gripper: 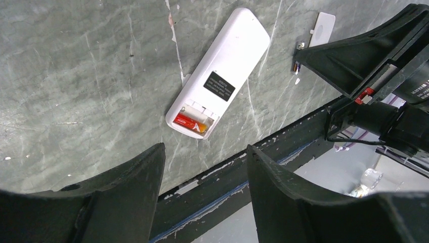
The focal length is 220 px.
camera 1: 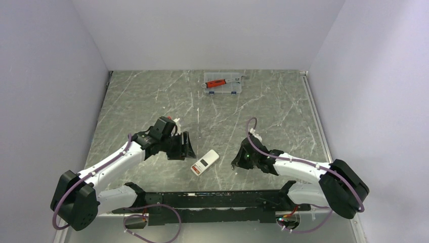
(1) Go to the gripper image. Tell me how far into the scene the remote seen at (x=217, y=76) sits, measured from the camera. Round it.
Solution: 21 cm
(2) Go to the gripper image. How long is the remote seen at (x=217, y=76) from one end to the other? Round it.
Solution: 13 cm
